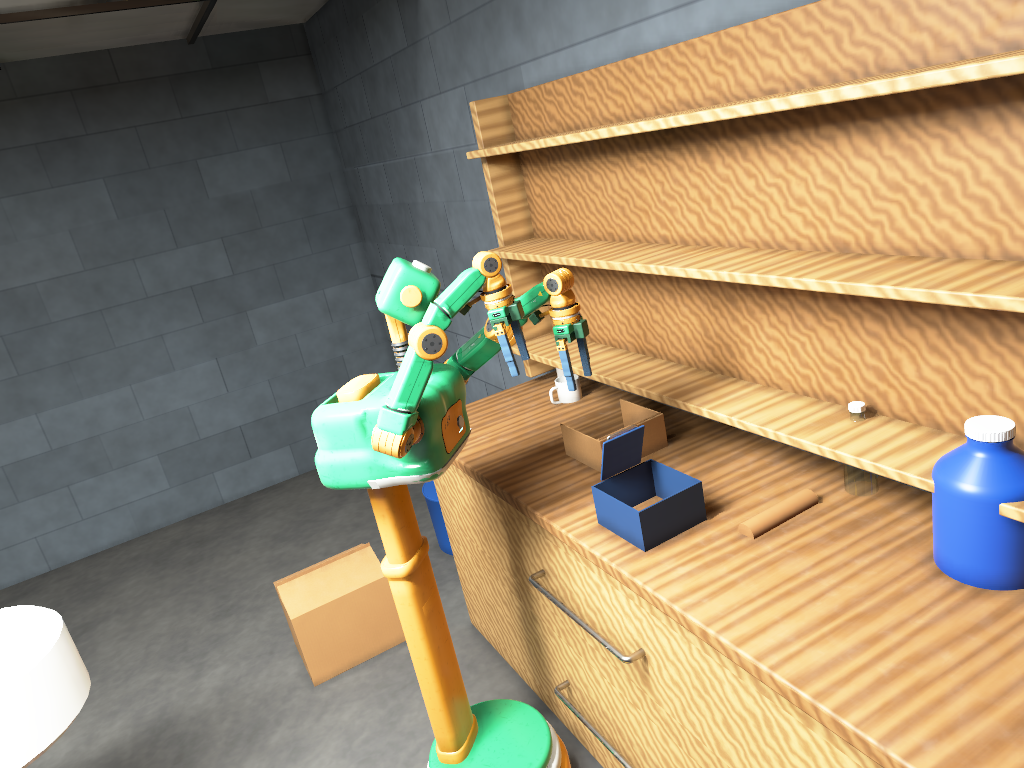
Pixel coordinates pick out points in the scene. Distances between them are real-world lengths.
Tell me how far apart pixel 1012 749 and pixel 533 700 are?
1693 mm

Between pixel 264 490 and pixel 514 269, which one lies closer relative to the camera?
pixel 514 269

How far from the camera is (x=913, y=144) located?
1.37 m

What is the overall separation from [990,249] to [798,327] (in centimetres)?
48.4

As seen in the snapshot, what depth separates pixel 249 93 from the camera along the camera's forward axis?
4.20 metres

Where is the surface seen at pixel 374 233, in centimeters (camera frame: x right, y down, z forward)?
(-81.3, -89.0, 439.4)

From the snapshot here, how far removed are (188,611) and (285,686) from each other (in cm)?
92.8

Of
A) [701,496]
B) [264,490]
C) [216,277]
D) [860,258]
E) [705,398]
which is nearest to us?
[860,258]

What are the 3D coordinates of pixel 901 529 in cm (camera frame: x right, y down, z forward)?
(79.7, 29.8, 152.1)

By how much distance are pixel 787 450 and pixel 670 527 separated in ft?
1.58

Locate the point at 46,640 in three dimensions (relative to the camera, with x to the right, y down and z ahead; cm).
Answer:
(-109.6, 60.4, 174.9)

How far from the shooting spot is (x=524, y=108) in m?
2.47

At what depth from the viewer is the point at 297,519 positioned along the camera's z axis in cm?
416.2

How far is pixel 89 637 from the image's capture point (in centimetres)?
343.7

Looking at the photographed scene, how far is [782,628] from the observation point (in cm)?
132.2

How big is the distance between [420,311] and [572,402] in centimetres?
106.4

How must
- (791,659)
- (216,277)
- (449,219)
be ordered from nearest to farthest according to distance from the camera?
(791,659) < (449,219) < (216,277)

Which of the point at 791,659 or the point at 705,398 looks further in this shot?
the point at 705,398

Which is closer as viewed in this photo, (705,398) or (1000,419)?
(1000,419)

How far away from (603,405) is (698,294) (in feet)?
1.95

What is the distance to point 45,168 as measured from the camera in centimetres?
381.7

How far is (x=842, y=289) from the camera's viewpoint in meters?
1.38

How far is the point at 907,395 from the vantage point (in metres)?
1.55
